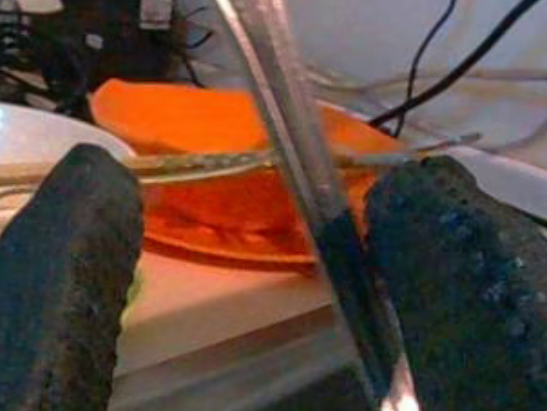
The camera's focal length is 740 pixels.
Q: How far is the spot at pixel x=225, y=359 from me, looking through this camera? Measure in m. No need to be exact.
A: The depth is 0.30m.
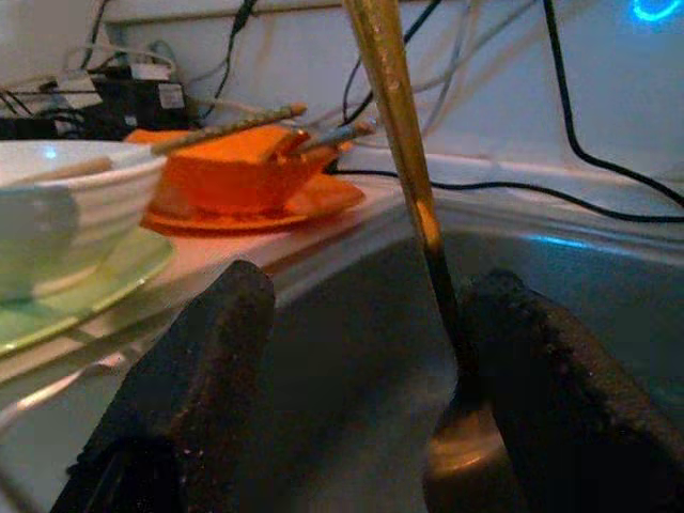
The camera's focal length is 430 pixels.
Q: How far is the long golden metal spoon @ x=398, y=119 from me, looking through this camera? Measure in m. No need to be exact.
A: The depth is 0.08m.
